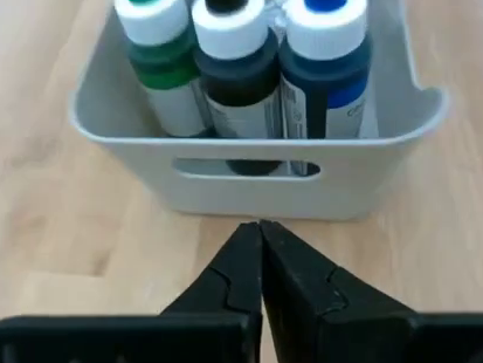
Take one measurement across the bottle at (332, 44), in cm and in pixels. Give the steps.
Physical span ~ 3.2 cm
Edges: (283, 44), (371, 44)
Span in pixels = 371 - 283 = 88 px
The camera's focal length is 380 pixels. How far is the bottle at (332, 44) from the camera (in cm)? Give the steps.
Distance = focal length * physical span / span in pixels = 380 * 3.2 / 88 = 13.8 cm
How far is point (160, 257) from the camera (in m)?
0.198
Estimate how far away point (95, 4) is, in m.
0.327
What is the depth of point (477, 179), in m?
0.189
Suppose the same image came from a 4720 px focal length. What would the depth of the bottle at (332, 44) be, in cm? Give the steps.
Distance = focal length * physical span / span in pixels = 4720 * 3.2 / 88 = 171.6 cm
